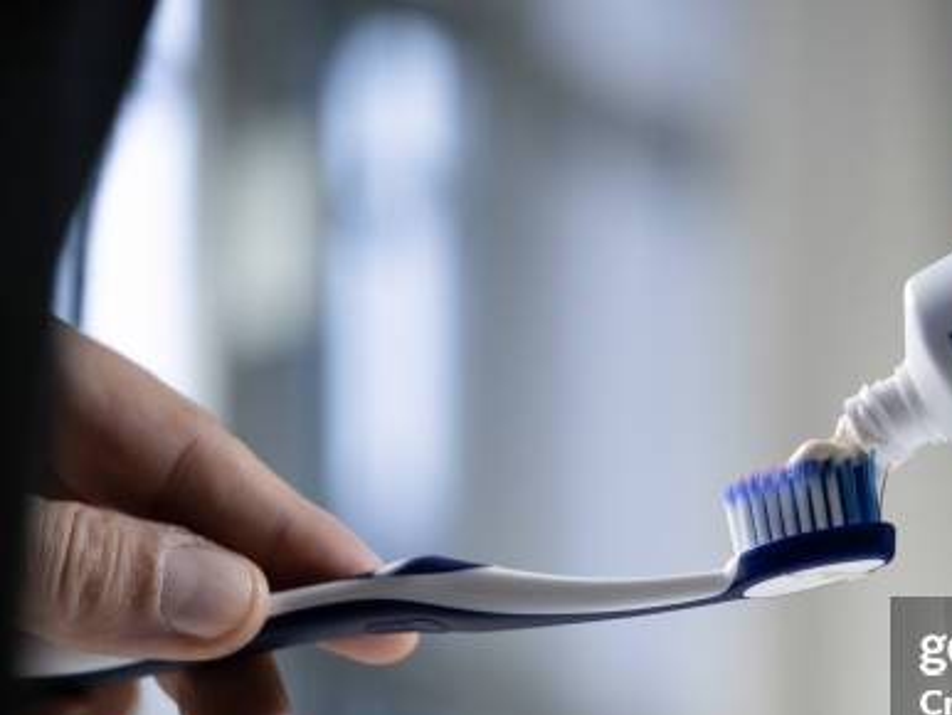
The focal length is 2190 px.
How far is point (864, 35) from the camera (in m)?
0.53
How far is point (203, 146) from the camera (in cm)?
54.5
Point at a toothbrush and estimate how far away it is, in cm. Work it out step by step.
Pixel: (489, 595)
Opposite edges: (23, 676), (881, 521)
Size in pixels = sqrt((881 - 23)^2 + (676 - 521)^2) = 872 px
Physical size: about 15.2 cm
Distance from the camera = focal length * physical size / size in pixels = 2190 * 15.2 / 872 = 38.2 cm
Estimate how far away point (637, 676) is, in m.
0.53
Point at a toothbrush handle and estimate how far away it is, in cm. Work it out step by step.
Pixel: (398, 612)
Opposite edges: (23, 681), (714, 578)
Size in pixels = sqrt((714 - 23)^2 + (681 - 578)^2) = 699 px
Physical size: about 12.6 cm
Distance from the camera = focal length * physical size / size in pixels = 2190 * 12.6 / 699 = 39.5 cm
